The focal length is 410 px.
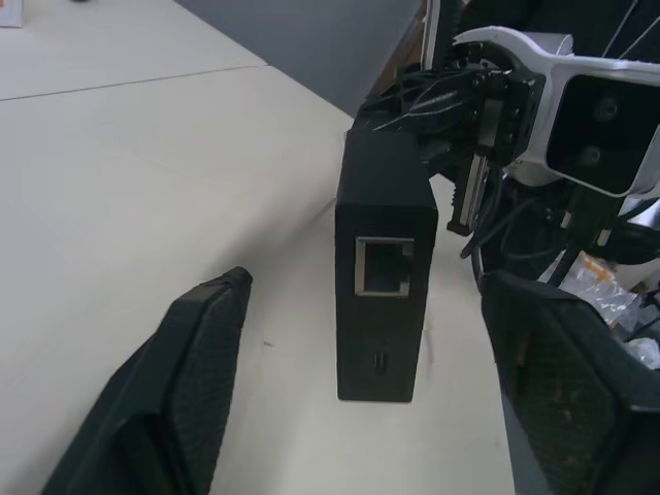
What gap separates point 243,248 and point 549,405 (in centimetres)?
22.7

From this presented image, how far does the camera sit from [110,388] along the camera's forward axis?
62 mm

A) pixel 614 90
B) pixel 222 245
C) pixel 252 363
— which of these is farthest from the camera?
pixel 222 245

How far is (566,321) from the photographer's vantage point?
6.9 centimetres

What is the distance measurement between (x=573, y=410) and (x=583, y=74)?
12.5cm

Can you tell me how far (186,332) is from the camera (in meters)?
0.067

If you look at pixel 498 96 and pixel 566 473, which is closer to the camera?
pixel 566 473

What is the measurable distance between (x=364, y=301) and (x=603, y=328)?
0.140 ft

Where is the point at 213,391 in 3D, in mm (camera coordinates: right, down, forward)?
(-21, 26, 74)

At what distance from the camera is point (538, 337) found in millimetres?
74

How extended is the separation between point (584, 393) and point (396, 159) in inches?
2.37

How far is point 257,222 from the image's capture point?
303 mm

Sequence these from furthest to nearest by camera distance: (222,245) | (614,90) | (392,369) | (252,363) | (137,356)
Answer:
(222,245) → (252,363) → (614,90) → (392,369) → (137,356)

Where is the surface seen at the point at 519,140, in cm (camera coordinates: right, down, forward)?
(7.0, -4.0, 15.0)

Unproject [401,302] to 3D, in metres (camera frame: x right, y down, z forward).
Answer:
(0.015, 0.011, 0.084)

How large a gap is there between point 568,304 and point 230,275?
0.074 m

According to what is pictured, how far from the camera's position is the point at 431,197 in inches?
3.25

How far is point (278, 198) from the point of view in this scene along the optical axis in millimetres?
343

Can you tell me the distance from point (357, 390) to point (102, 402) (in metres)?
0.054

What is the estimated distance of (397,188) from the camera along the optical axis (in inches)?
3.42

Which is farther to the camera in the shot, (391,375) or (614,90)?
(614,90)

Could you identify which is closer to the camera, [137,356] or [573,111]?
[137,356]

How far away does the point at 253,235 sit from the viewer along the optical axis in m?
0.288
